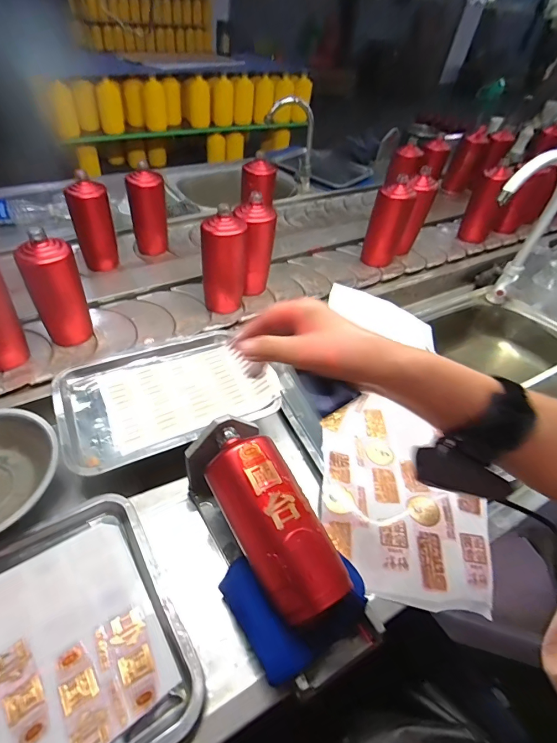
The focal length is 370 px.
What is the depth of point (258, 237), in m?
0.733
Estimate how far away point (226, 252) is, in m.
0.697
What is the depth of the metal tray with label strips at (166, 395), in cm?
55.5
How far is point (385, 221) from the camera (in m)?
0.846
